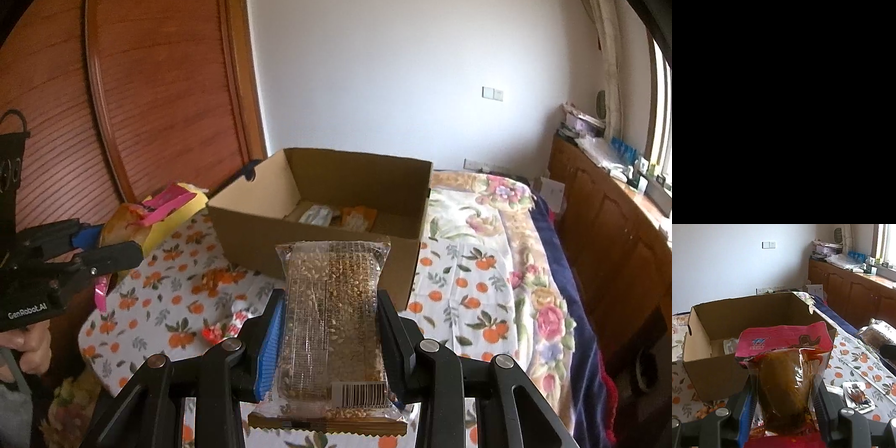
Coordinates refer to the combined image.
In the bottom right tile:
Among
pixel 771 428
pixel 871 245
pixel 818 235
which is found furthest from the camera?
pixel 818 235

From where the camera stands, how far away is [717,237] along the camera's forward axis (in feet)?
5.083

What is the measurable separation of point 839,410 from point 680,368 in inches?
17.12

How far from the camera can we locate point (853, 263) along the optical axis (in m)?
1.654

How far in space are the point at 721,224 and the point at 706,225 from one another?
17.2cm

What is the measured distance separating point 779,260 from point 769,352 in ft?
7.028

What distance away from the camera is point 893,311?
122.2 centimetres

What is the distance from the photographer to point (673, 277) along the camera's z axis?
1.556 metres

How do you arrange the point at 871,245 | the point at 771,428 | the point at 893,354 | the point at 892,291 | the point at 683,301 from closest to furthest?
the point at 771,428
the point at 893,354
the point at 892,291
the point at 871,245
the point at 683,301

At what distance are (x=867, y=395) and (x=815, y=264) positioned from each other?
6.692 ft

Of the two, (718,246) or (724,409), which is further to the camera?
(718,246)

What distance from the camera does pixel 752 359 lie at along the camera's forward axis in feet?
0.380

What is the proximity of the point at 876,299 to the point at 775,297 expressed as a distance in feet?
4.083

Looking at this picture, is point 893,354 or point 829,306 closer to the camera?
point 893,354

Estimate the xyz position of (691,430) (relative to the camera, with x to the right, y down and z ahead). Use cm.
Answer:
(-4.5, 4.6, 6.4)

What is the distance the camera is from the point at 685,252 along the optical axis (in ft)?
4.841

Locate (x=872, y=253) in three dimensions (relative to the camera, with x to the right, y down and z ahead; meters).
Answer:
(1.030, -0.956, 1.607)

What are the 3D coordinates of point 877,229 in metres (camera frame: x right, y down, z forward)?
(1.049, -1.200, 1.421)

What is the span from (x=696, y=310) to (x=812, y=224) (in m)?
2.133

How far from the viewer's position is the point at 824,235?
2046 mm

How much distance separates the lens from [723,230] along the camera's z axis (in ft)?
5.049

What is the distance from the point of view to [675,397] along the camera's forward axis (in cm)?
31.2

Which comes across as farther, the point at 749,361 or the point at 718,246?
the point at 718,246
